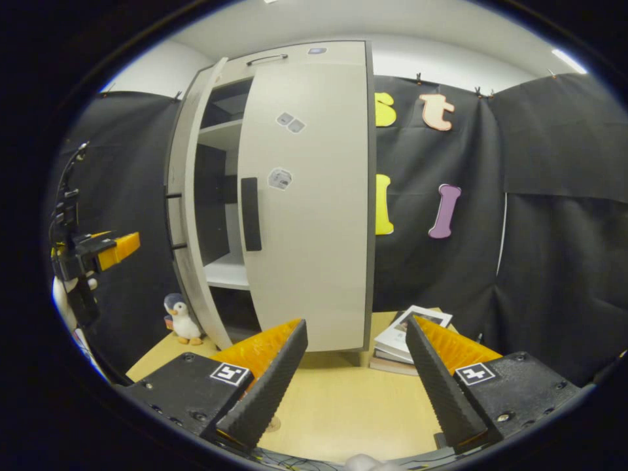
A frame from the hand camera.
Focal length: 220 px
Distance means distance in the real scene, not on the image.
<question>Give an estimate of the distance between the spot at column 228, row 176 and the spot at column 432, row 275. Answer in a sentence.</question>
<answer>My estimate is 1.073 meters.</answer>
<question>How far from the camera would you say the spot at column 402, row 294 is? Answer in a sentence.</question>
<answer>The camera is 0.985 meters from the spot at column 402, row 294.</answer>
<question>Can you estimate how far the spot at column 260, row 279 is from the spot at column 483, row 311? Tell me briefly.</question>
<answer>About 1.195 meters apart.</answer>
